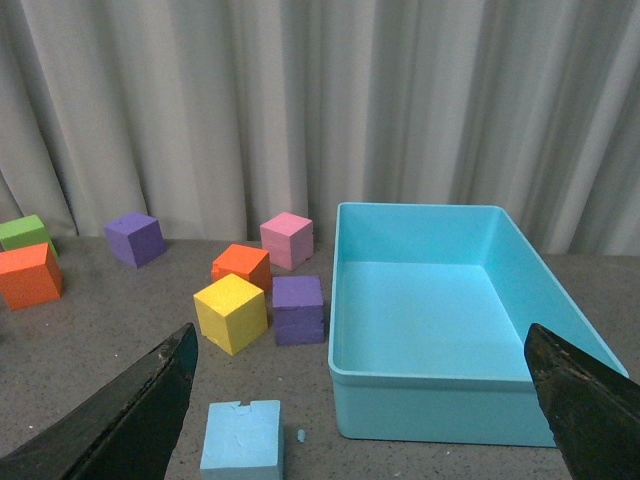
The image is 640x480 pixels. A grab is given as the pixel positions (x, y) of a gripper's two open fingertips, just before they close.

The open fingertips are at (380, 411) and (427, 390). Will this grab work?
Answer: No

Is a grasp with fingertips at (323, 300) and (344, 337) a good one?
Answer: No

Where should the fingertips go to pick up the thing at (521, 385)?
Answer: [[312, 362], [349, 358]]

